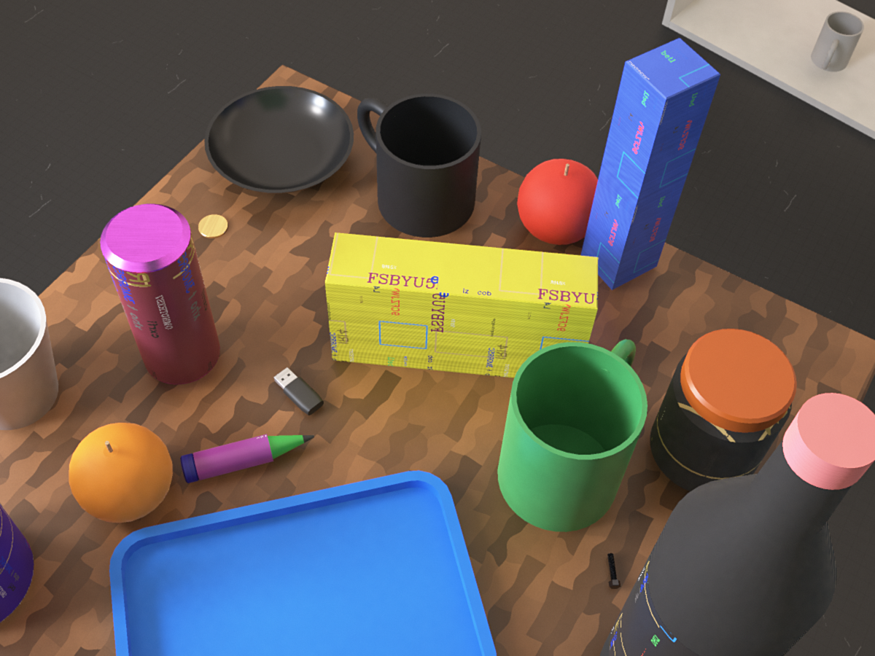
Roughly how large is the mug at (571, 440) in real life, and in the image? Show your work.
Real span ≈ 12.3 cm
Endpoints: (556, 531), (589, 344)
Span in pixels = √((589 − 556)² + (531 − 344)²) = 190 px
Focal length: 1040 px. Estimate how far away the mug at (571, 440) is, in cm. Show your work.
Depth = focal length × real span / span in pixels = 1040 × 12.3 / 190 = 67.3 cm
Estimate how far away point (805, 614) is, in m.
0.436
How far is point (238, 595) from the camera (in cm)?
63.2
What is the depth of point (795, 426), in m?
0.369
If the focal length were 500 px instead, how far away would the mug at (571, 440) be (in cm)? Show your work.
Depth = focal length × real span / span in pixels = 500 × 12.3 / 190 = 32.4 cm
